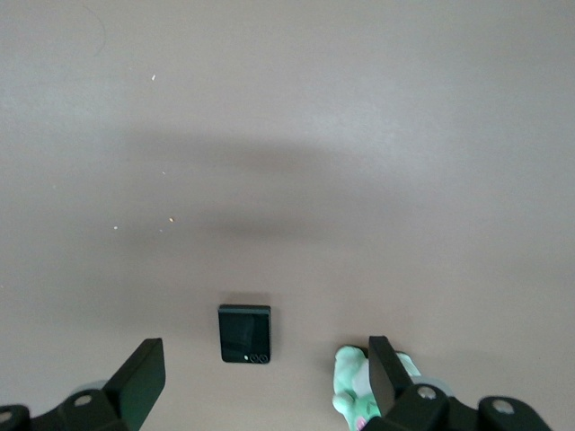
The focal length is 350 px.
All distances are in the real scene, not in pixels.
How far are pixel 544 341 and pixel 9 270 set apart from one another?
760 millimetres

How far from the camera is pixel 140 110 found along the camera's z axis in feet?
1.452

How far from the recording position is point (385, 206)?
443mm

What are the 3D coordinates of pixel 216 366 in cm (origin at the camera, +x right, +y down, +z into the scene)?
(-10.9, 22.2, 51.1)

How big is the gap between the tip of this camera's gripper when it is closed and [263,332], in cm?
33.3

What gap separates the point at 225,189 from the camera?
45.5 centimetres

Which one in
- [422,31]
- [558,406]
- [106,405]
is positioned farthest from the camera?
[558,406]

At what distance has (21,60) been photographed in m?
0.441

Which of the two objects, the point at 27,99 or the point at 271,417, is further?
the point at 271,417

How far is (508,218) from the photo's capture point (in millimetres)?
435

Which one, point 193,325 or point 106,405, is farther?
point 193,325

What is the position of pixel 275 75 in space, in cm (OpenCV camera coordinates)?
(-1.7, -17.2, 42.2)

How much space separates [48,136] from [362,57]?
0.419 m

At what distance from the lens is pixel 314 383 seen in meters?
0.504

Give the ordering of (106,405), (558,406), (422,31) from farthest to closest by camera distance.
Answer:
(558,406) > (422,31) > (106,405)

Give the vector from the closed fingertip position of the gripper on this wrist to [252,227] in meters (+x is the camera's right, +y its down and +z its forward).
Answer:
(-0.039, -0.045, 0.300)

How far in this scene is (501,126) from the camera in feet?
1.355

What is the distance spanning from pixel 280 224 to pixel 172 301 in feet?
0.633

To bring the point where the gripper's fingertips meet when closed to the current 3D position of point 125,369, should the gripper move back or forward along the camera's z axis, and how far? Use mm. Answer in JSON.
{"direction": "back", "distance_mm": 41}

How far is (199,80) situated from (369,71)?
20.7 centimetres

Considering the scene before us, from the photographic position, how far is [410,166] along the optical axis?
431 mm

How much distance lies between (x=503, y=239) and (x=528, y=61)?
0.212 m

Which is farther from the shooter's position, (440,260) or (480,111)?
(440,260)

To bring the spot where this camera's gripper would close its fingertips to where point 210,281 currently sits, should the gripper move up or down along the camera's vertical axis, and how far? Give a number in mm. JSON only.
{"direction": "down", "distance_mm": 30}

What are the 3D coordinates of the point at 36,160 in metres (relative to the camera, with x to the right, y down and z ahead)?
(-0.344, -0.077, 0.467)

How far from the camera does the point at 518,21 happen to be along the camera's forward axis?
0.389 m

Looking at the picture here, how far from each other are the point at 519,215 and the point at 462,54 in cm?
21.0
